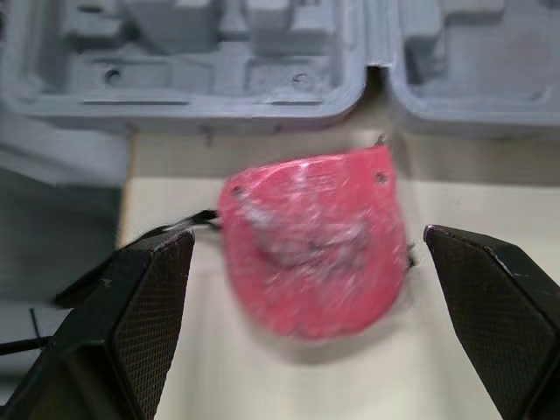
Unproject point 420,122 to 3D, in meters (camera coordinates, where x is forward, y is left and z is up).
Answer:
(0.113, -0.046, 0.030)

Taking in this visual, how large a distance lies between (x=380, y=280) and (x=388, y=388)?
3.7 cm

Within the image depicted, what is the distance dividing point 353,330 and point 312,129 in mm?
69

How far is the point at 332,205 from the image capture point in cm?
10.9

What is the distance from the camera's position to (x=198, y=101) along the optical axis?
0.357 ft

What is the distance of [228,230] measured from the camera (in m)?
0.109

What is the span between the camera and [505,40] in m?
0.128

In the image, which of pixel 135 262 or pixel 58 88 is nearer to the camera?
pixel 135 262

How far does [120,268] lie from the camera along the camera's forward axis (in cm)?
6.9

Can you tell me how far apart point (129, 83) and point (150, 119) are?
0.027 m

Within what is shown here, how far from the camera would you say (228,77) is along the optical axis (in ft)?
0.410

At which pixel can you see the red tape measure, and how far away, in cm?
(310, 248), 10.6 cm

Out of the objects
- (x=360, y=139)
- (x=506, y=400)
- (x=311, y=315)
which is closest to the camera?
(x=506, y=400)

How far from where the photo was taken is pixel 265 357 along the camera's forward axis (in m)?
0.113

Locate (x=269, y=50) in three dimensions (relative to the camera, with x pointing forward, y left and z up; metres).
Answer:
(0.124, 0.004, 0.059)

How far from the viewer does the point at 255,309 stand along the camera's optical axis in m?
0.107

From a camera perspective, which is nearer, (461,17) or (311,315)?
(311,315)
